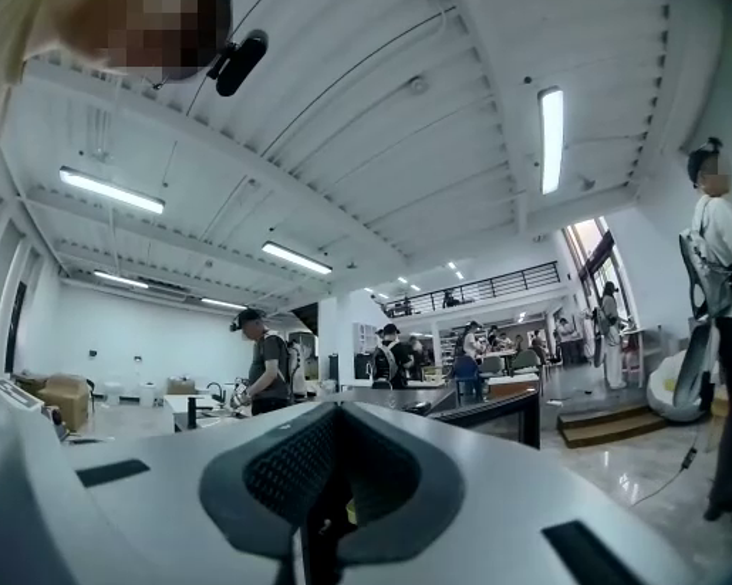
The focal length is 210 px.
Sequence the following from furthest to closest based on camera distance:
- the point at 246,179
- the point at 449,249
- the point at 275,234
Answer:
the point at 449,249
the point at 275,234
the point at 246,179

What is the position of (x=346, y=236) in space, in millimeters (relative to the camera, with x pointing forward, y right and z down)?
(3064, -282, -819)

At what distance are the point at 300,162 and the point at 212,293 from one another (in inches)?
154.98

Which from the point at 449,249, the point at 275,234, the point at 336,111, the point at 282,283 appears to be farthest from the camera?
the point at 282,283

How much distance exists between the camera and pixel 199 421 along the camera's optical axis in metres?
1.031

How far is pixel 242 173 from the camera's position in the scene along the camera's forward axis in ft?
5.835

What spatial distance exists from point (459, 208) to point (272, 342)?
105.33 inches

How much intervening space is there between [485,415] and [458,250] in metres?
3.316

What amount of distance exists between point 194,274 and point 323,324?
3060 millimetres

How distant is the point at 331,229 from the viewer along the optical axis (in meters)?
2.875

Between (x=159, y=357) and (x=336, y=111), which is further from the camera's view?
(x=159, y=357)

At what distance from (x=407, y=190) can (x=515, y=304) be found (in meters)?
4.035

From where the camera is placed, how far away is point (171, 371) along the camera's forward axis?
12.626 feet

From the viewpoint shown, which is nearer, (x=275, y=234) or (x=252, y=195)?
(x=252, y=195)

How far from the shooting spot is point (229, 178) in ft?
5.885

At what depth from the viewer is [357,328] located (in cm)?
450.5

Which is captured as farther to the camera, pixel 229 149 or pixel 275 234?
pixel 275 234

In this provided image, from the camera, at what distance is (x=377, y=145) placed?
5.593 feet

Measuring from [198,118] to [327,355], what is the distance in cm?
431.9

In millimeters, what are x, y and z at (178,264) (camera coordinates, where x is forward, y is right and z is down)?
(3309, -3655, -566)

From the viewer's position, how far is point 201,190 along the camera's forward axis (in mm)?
1852

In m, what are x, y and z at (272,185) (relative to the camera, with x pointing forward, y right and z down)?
(1.764, -0.853, -1.006)

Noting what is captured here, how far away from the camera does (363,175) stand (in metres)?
2.032
